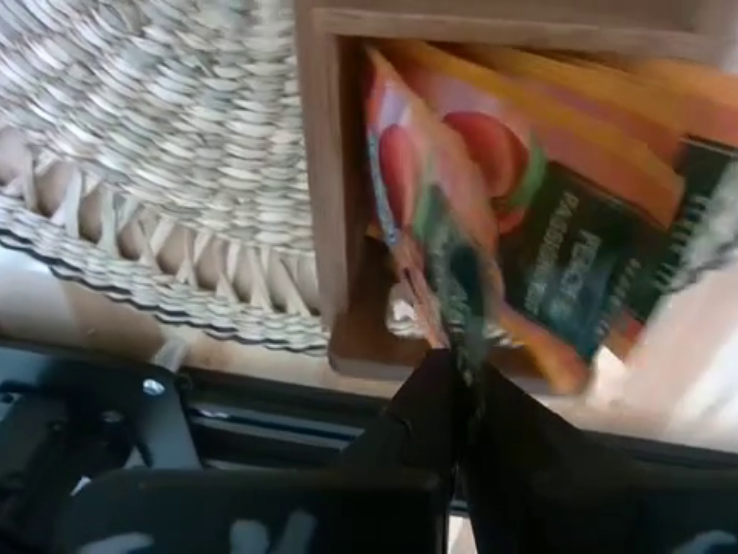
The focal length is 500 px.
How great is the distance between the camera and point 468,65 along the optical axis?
99 mm

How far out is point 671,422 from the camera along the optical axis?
0.23 meters

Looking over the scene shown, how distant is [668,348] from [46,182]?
0.842ft

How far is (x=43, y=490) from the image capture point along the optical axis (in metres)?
0.22

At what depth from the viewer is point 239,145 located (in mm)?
171

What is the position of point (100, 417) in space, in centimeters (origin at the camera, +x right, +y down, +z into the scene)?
(-12.9, 6.8, 24.9)

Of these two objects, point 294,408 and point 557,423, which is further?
point 294,408

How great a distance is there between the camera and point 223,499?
0.04m

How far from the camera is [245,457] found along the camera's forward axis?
0.930 ft

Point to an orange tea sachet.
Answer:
(438, 231)

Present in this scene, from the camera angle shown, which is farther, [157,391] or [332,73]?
[157,391]

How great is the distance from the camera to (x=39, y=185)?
0.20 meters

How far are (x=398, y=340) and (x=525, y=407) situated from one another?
0.214ft

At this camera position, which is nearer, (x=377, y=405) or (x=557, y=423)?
(x=557, y=423)

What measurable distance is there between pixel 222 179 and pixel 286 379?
0.12m

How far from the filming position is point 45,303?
0.809 feet

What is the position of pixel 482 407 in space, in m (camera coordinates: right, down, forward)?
(0.018, 0.020, 0.077)

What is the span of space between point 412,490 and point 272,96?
145mm
